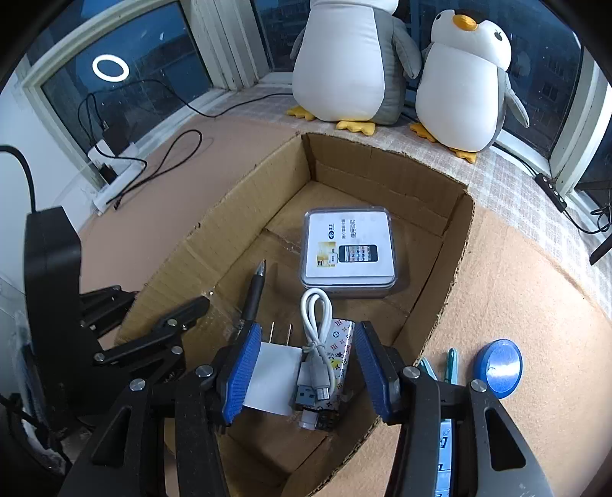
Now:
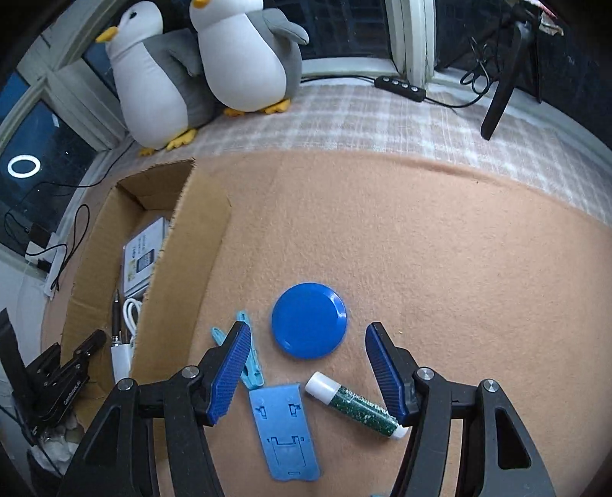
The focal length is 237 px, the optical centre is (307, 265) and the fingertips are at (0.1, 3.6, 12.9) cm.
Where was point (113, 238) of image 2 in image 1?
[270, 191]
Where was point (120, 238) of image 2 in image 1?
[276, 196]
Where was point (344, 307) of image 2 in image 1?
[521, 363]
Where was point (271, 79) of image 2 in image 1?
[483, 132]
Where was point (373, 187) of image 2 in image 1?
[539, 277]
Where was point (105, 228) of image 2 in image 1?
[270, 175]
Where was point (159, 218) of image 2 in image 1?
[376, 210]
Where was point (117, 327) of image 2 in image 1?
[253, 310]
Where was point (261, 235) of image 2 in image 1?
[470, 281]
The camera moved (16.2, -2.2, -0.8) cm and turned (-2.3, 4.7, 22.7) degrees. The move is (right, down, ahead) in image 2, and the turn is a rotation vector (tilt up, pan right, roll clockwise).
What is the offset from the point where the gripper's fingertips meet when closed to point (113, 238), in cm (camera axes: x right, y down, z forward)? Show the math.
Same point in image 1: (270, 191)
Lens distortion: too large to triangulate
Depth by eye ≈ 21.6 cm
Right of the camera ≈ -23.8 cm
Down from the camera ≈ -3.3 cm
Offset = (right, down, depth) - fingertips = (-23.8, -3.3, 21.6) - (0.1, 3.6, 12.9) = (-23.9, -6.9, 8.7) cm
Is that point where the fingertips would close? no
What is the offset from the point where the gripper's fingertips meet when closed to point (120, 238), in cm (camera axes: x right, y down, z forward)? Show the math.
Same point in image 1: (276, 196)
Lens distortion: too large to triangulate
Depth by eye ≈ 22.6 cm
Right of the camera ≈ -23.3 cm
Down from the camera ≈ -3.3 cm
Offset = (right, down, depth) - fingertips = (-23.3, -3.3, 22.6) - (0.1, 3.6, 12.9) = (-23.4, -6.9, 9.7) cm
Is that point where the fingertips would close? no
